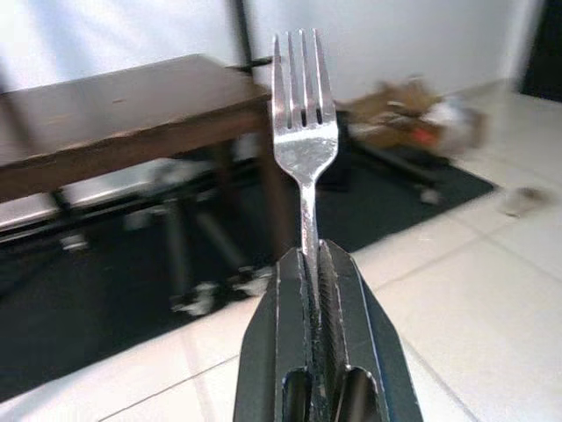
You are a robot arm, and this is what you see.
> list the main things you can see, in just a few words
fork, gripper, wooden table, dark mat, tiled floor
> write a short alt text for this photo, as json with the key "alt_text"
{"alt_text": "a gripper holding a metal fork upright, with a wooden table, dark mat and white tiled floor blurred behind it"}
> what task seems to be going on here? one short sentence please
the gripper is holding up a fork, maybe to move it somewhere.
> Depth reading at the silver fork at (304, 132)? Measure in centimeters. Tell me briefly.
About 13.1 cm from the camera.
